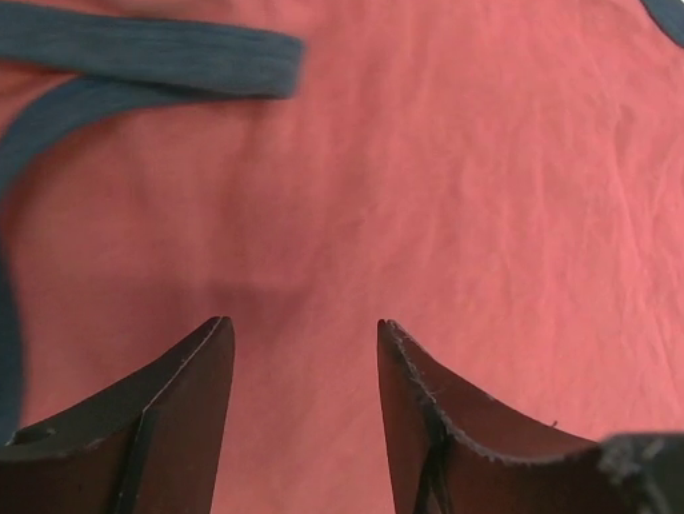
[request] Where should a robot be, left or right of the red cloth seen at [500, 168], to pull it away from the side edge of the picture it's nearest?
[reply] Left
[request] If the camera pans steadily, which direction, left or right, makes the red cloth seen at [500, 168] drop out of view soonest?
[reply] Left
